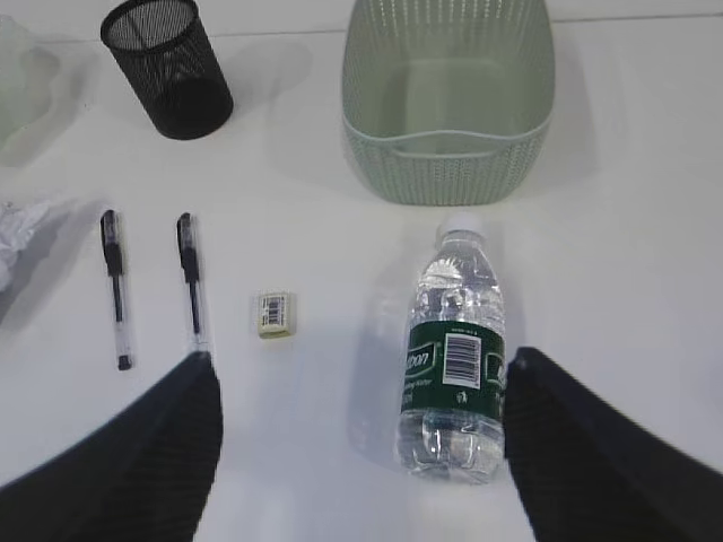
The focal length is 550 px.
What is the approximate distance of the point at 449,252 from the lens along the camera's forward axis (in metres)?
0.38

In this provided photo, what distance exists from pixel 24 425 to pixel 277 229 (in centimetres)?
22.6

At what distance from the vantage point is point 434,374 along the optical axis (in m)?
0.32

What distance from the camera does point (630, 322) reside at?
15.00 inches

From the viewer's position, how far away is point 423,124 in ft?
1.65

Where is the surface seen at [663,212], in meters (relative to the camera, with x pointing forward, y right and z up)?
(0.425, 0.228, 0.028)

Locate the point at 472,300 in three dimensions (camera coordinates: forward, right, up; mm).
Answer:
(347, 68, -32)

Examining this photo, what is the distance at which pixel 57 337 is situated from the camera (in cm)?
42.5

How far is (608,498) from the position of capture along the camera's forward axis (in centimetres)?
7.4

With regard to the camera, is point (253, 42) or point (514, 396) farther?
point (253, 42)

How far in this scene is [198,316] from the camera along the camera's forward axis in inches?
16.48

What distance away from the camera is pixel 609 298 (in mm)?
392

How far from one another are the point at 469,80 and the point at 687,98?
0.615 feet

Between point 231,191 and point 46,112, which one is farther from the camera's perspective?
point 46,112

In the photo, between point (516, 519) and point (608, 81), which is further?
point (608, 81)

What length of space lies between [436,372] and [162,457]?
0.24 m

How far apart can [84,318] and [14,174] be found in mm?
193

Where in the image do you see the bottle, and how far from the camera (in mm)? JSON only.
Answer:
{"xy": [454, 361], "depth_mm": 319}

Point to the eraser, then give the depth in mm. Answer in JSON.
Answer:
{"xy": [273, 313], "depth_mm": 401}
